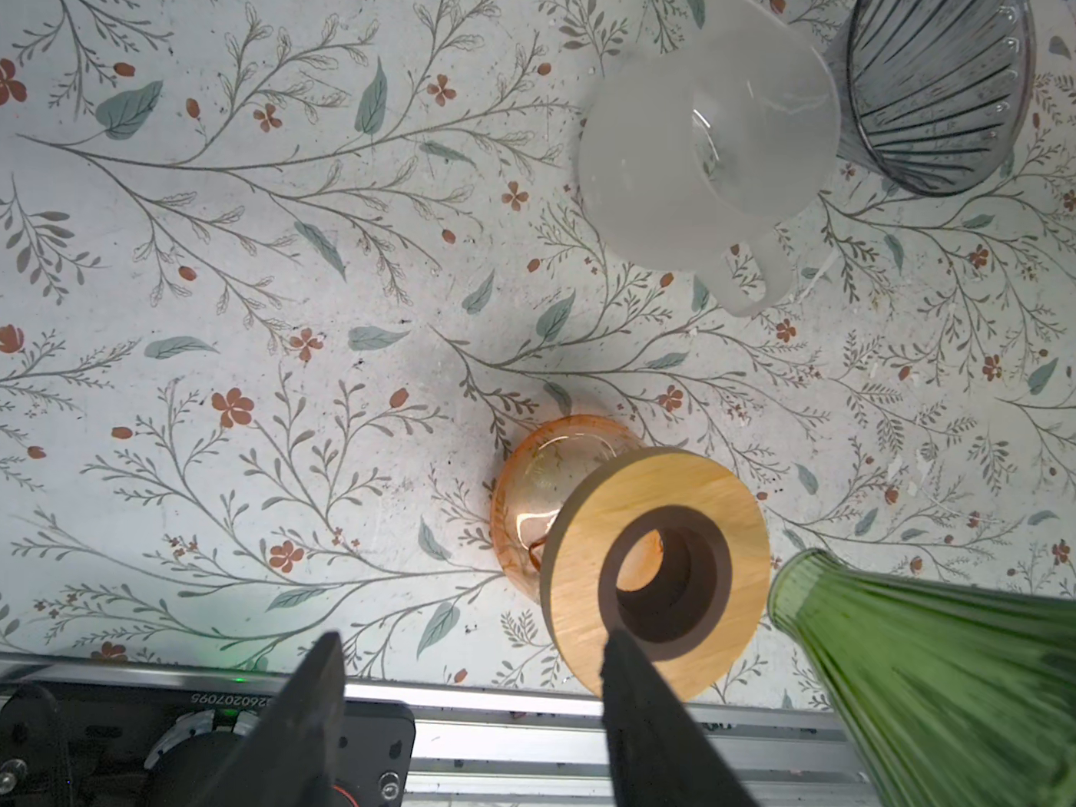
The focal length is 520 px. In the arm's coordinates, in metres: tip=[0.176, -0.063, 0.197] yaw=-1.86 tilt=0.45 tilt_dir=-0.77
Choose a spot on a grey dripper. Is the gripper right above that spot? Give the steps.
Grey dripper: pixel (938, 57)
Where the gripper would land: (389, 442)
Offset right in the picture ≈ 0.279 m
Offset up in the picture ≈ 0.187 m
Picture right, in the arm's axes = (cos(yaw), sin(yaw)) = (cos(-1.86), sin(-1.86)) = (-0.285, -0.958)
Picture up, in the arm's axes = (-sin(yaw), cos(yaw)) = (0.958, -0.285)
Move = offset right × picture right + offset up × picture up = 0.279 × (-0.285, -0.958) + 0.187 × (0.958, -0.285) = (0.100, -0.321) m
Target = tip + move = (0.176, -0.063) + (0.100, -0.321) = (0.276, -0.384) m
Distance to move = √(0.100² + (-0.321)²) = 0.336 m
Lined up (within 0.02 m)? 0.336 ≥ 0.02, so no
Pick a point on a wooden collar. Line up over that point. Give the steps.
Wooden collar: pixel (596, 528)
Where the gripper would land: (389, 442)
Offset right in the picture ≈ 0.072 m
Offset up in the picture ≈ -0.015 m
Picture right, in the arm's axes = (cos(yaw), sin(yaw)) = (cos(-1.86), sin(-1.86)) = (-0.285, -0.958)
Picture up, in the arm's axes = (-sin(yaw), cos(yaw)) = (0.958, -0.285)
Move = offset right × picture right + offset up × picture up = 0.072 × (-0.285, -0.958) + (-0.015) × (0.958, -0.285) = (-0.035, -0.065) m
Target = tip + move = (0.176, -0.063) + (-0.035, -0.065) = (0.141, -0.128) m
Distance to move = √((-0.035)² + (-0.065)²) = 0.074 m
Lined up already (within 0.02 m)? 0.074 ≥ 0.02, so no
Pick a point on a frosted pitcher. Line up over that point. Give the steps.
Frosted pitcher: pixel (690, 161)
Where the gripper would land: (389, 442)
Offset right in the picture ≈ 0.116 m
Offset up in the picture ≈ 0.120 m
Picture right, in the arm's axes = (cos(yaw), sin(yaw)) = (cos(-1.86), sin(-1.86)) = (-0.285, -0.958)
Picture up, in the arm's axes = (-sin(yaw), cos(yaw)) = (0.958, -0.285)
Move = offset right × picture right + offset up × picture up = 0.116 × (-0.285, -0.958) + 0.120 × (0.958, -0.285) = (0.082, -0.145) m
Target = tip + move = (0.176, -0.063) + (0.082, -0.145) = (0.258, -0.208) m
Distance to move = √(0.082² + (-0.145)²) = 0.167 m
Lined up already (within 0.02 m)? 0.167 ≥ 0.02, so no
